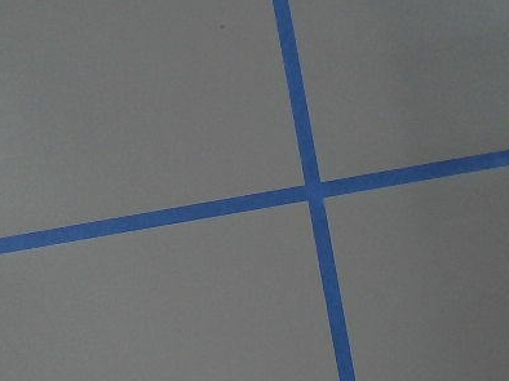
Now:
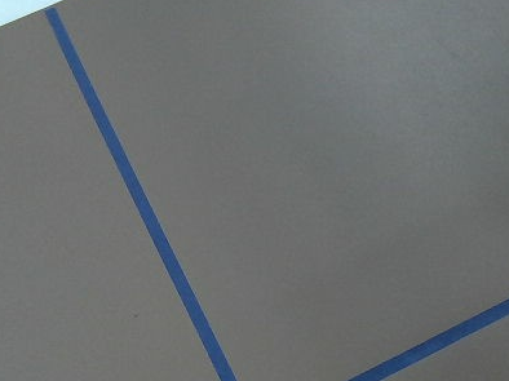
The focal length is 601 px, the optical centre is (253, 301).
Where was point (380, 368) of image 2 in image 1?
[466, 161]
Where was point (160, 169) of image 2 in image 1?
out of view
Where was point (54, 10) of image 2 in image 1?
out of view
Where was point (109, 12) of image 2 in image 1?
out of view
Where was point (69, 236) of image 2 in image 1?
out of view
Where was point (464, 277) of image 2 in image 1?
out of view
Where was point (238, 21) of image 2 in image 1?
out of view
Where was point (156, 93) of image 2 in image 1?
out of view
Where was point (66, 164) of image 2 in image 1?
out of view
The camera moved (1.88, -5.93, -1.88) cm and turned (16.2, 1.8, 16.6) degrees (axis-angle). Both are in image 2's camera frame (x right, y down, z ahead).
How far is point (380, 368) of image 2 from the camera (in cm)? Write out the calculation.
In image 1: (466, 161)
Lens distortion: small
Corrected for the turn = (466, 161) rotated by (-16.2, -1.8, -16.6) degrees = (415, 282)
Shift in y = 282 − 368 = -86 px
Pixels from centre = 282 − 301 = -19 px
Depth = (focal length × move down − pixels from centre × move ahead) / shift = (601 × (-5.93) − (-19) × (-1.88)) / (-86) = (-3563.93 − 35.72) / (-86) = -3599.65 / (-86) = 41.9 cm
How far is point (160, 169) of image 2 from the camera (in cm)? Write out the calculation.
In image 1: out of view, so can't triangulate
Depth ≈ 46.6 cm
